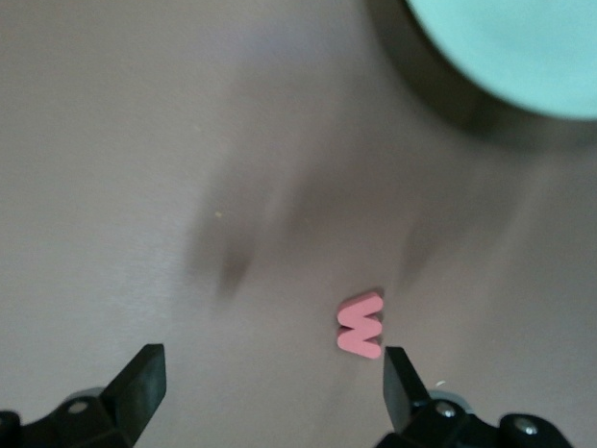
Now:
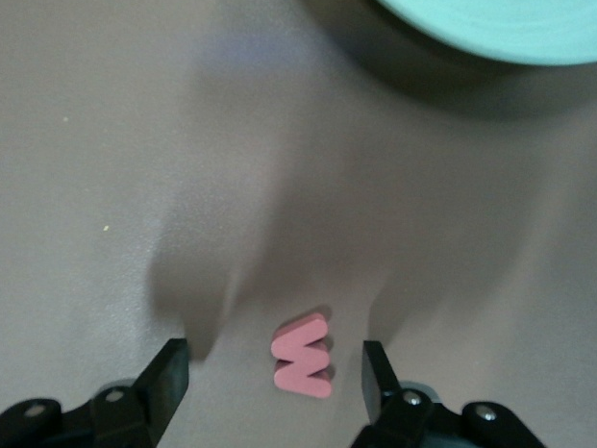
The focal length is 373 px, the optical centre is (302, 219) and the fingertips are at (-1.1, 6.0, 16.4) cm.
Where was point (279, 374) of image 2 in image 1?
[342, 337]
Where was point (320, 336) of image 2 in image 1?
[376, 310]
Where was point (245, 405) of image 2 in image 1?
[311, 360]
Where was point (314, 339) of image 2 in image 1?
[372, 312]
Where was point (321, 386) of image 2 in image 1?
[373, 349]
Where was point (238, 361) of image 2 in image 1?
[310, 325]
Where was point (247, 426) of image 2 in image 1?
[310, 377]
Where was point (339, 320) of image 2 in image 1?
[390, 299]
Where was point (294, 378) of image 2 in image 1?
[353, 341]
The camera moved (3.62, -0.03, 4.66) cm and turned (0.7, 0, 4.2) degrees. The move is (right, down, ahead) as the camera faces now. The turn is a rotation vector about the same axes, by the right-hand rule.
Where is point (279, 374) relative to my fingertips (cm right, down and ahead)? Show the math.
In image 1: (342, 337)
Lens distortion: small
Corrected for the turn = (342, 337) rotated by (-0.7, 0, -4.2) degrees = (351, 339)
Parallax in x = 351 - 279 = 72 px
Pixels from centre = 351 - 302 = 49 px
Depth = (focal length · move right - pixels from centre · move ahead) / parallax = (373 · 3.62 - 49 · 4.66) / 72 = (1350.26 - 228.34) / 72 = 1121.92 / 72 = 15.6 cm
Right of the camera = (x - centre x) · depth / focal length = (279 - 302) · 15.6 / 373 = -1.0 cm
Down from the camera = (y - centre y) · depth / focal length = (374 - 219) · 15.6 / 373 = 6.5 cm
Offset = (right, down, depth) - fingertips = (-1.0, 6.5, 15.6) - (-1.1, 6.0, 16.4) = (0.1, 0.5, -0.8) cm
Would the fingertips close on that exact spot? yes
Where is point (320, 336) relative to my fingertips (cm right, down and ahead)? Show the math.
In image 1: (376, 310)
Lens distortion: small
Corrected for the turn = (376, 310) rotated by (-0.7, 0, -4.2) degrees = (383, 309)
Parallax in x = 383 - 320 = 63 px
Pixels from centre = 383 - 302 = 81 px
Depth = (focal length · move right - pixels from centre · move ahead) / parallax = (373 · 3.62 - 81 · 4.66) / 63 = (1350.26 - 377.46) / 63 = 972.8 / 63 = 15.4 cm
Right of the camera = (x - centre x) · depth / focal length = (320 - 302) · 15.4 / 373 = 0.7 cm
Down from the camera = (y - centre y) · depth / focal length = (336 - 219) · 15.4 / 373 = 4.8 cm
Offset = (right, down, depth) - fingertips = (0.7, 4.8, 15.4) - (-1.1, 6.0, 16.4) = (1.8, -1.2, -1.0) cm
Would the fingertips close on that exact spot? maybe
